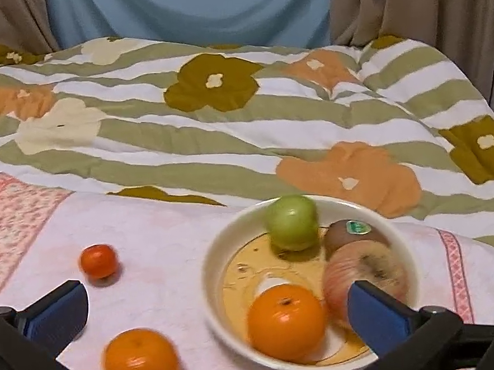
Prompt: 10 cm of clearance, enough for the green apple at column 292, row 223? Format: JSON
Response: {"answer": true}

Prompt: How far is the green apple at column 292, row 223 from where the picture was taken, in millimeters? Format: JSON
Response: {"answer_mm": 378}

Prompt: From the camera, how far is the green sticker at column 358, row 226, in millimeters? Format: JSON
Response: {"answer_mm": 368}

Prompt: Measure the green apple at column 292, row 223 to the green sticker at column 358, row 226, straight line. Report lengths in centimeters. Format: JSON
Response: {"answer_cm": 6}

